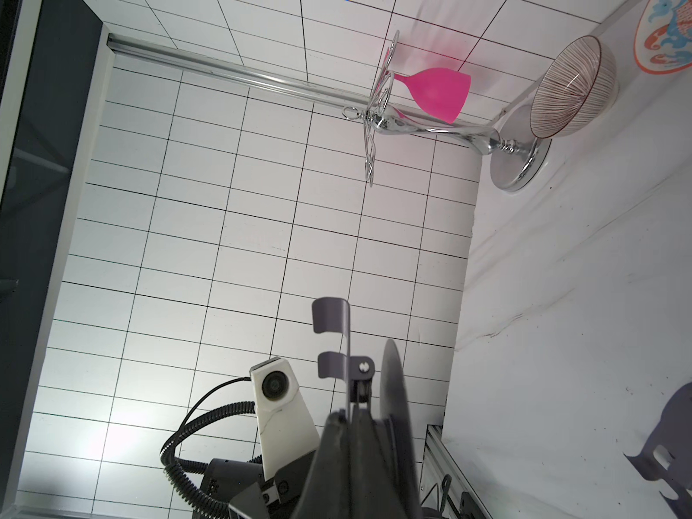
**Question:** In the actual world, the surface at (398, 448) is how far from the surface at (120, 30)?
**Answer:** 39.9 inches

**Question:** In the actual world, the surface at (256, 341) is how far from the surface at (690, 56)?
**Answer:** 31.4 inches

**Question:** In the actual world, the surface at (277, 132) is how far from the surface at (153, 395)?
**Answer:** 26.6 inches

**Question:** Less than 20 inches from the camera: is that where the surface at (120, 30) is?
**Answer:** nope

**Question:** Is the surface at (256, 341) nearer than 55 inches to the camera or not?
**Answer:** yep

